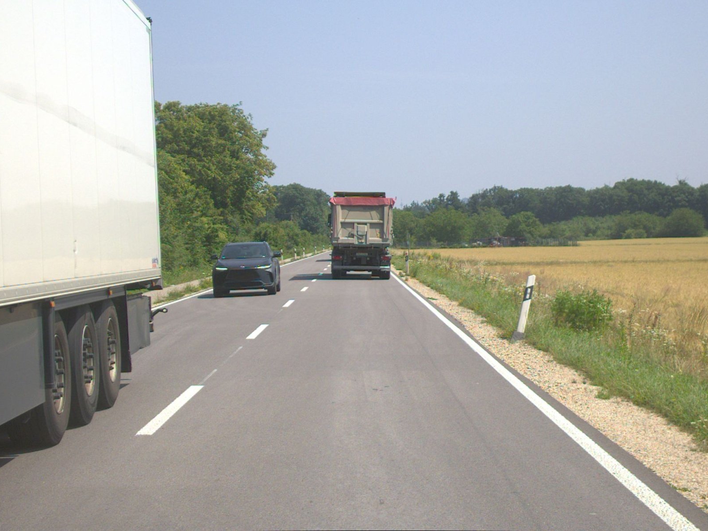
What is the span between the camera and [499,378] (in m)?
17.0

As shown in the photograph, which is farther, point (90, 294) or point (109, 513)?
point (90, 294)

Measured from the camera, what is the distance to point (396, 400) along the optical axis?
14.7m

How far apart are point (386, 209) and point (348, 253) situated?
2.37 m

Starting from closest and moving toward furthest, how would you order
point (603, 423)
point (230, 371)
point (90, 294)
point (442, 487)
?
point (442, 487)
point (90, 294)
point (603, 423)
point (230, 371)

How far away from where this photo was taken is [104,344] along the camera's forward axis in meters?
13.0

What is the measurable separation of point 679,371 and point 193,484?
9680 mm

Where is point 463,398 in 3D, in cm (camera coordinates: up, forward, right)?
(-129, 1478, 107)

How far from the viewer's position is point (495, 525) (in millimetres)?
8261

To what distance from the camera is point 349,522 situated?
8.42m

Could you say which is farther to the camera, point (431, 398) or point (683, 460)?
point (431, 398)

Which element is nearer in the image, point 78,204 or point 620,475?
point 620,475

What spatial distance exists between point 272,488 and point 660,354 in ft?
36.3

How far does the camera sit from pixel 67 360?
11.3m

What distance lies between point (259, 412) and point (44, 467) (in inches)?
130

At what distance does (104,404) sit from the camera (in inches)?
503

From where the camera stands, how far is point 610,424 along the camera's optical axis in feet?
43.2

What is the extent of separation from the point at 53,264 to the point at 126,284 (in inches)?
128

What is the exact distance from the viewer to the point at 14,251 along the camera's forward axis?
9.30 meters

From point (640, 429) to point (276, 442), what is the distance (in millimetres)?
3317

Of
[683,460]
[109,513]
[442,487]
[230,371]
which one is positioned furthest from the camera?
[230,371]

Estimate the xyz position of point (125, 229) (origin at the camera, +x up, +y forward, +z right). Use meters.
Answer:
(0.32, 13.65, -2.05)

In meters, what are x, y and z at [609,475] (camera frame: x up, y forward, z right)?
(-1.37, 9.89, 1.67)
